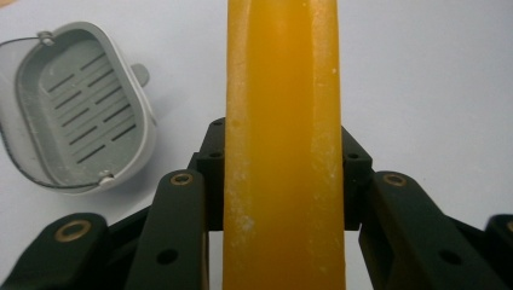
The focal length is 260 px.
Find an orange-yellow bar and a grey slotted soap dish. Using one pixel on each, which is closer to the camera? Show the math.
Orange-yellow bar: at (283, 214), depth: about 7.1 cm
Grey slotted soap dish: at (87, 131), depth: about 19.3 cm
Compare the depths: 7.1 < 19.3
Closer to the camera: orange-yellow bar
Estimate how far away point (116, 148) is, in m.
0.187
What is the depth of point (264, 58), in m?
0.075
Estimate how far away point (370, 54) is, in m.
0.263
